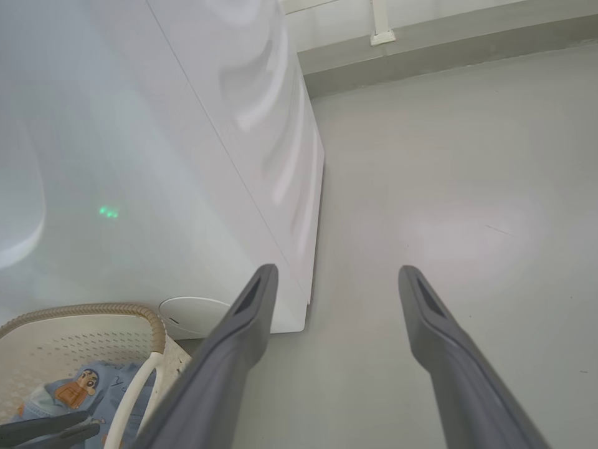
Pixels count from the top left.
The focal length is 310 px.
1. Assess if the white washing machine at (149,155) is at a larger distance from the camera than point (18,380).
no
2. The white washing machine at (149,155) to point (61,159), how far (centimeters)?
about 7.0 cm
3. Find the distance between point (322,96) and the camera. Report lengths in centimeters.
about 102.8 cm
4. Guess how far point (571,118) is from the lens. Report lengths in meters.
about 0.663 m
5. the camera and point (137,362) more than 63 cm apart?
no
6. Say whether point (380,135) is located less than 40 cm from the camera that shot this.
no
